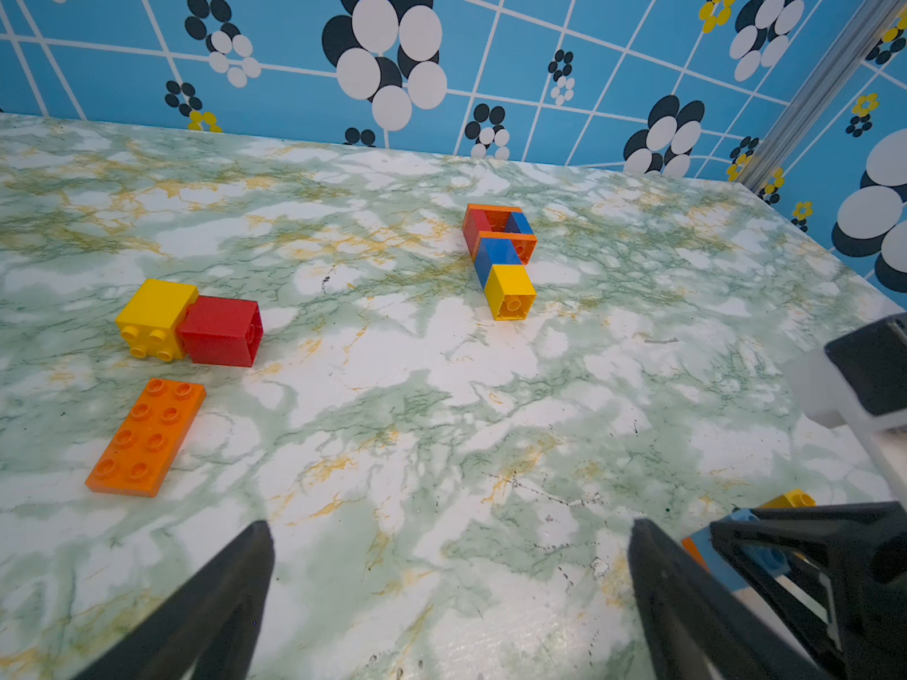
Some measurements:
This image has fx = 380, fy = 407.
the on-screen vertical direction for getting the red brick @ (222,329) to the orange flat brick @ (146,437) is down
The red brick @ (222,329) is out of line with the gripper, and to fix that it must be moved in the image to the right.
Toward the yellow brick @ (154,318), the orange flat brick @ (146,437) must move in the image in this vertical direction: up.
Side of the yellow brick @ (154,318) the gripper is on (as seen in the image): right
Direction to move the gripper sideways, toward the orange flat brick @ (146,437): left.
